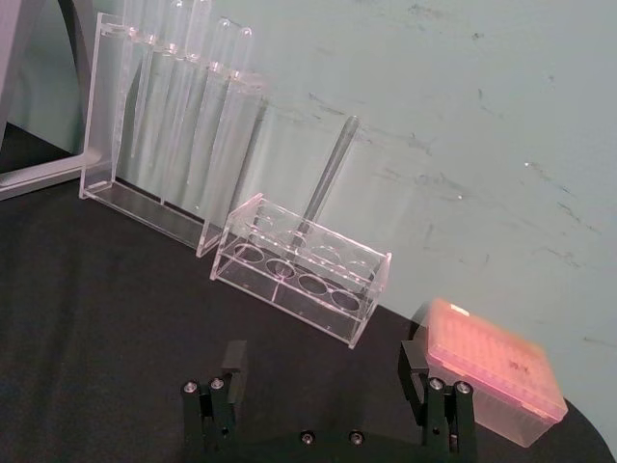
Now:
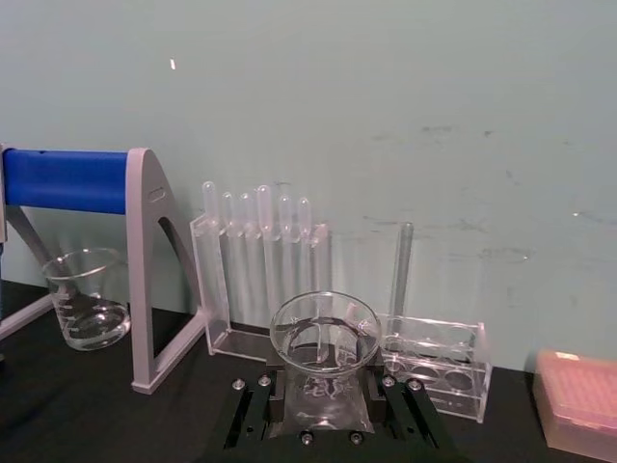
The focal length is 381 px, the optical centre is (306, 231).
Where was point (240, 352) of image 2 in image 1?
[120, 206]
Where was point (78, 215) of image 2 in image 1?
out of view
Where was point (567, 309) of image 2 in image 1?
[477, 265]
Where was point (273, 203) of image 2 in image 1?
[210, 23]
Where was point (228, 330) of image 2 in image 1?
[113, 181]
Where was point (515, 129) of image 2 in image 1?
[507, 42]
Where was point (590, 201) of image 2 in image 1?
[546, 153]
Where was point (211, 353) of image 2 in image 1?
[82, 196]
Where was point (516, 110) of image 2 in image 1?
[517, 18]
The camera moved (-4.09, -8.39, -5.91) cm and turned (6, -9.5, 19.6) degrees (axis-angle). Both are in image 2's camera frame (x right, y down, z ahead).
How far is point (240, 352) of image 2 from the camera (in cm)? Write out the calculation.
Match in image 1: (120, 206)
Lens distortion: small
With the camera's turn undone = (120, 206) rotated by (-6, 9.5, -19.6) degrees = (200, 296)
Parallax in y = 296 - 352 = -56 px
Pixels from centre = 296 - 231 = 65 px
Depth = (focal length × move down - pixels from centre × move ahead) / parallax = (381 × (-8.39) - 65 × (-5.91)) / (-56) = (-3196.59 - (-384.15)) / (-56) = -2812.44 / (-56) = 50.2 cm
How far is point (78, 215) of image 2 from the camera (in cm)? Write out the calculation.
Match in image 1: out of view, so can't triangulate
Depth by eye ≈ 59.9 cm
